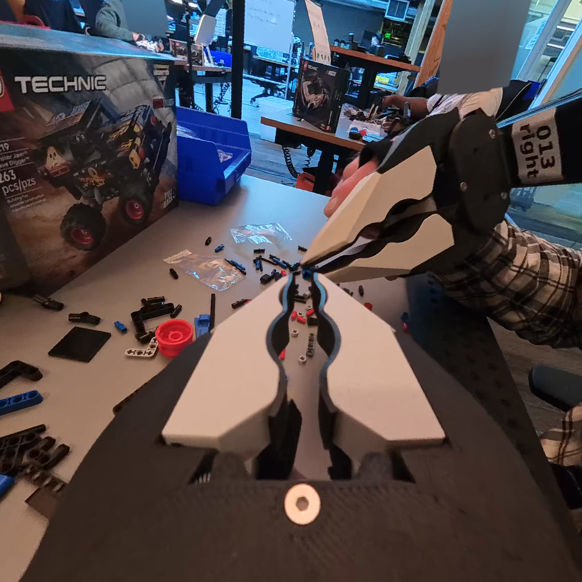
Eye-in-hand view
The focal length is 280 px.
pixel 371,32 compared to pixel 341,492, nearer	pixel 341,492
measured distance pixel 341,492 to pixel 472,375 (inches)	10.9
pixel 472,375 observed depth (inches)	10.4
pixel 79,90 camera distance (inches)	10.5
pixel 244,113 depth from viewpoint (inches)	194.9
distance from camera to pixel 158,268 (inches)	13.9
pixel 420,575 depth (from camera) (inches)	1.5
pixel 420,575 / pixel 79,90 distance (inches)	14.5
